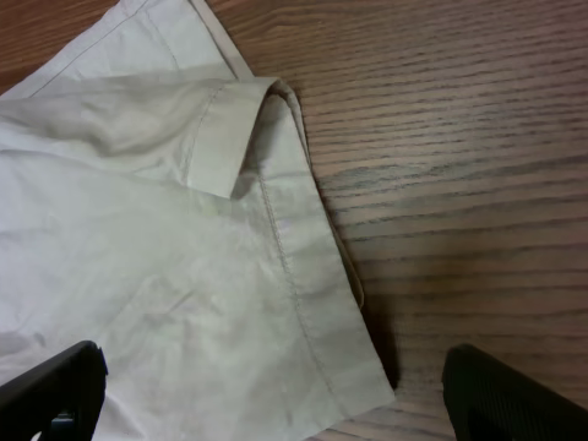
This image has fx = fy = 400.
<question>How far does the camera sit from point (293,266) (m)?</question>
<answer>~0.215 metres</answer>
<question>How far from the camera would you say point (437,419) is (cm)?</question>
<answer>~20.2 centimetres</answer>
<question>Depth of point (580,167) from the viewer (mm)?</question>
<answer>~180 millimetres</answer>
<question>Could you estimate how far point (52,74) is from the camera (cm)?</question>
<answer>~27.1 centimetres</answer>
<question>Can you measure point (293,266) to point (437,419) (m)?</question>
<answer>~0.105 metres</answer>
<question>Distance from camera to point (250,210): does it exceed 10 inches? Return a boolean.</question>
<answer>false</answer>
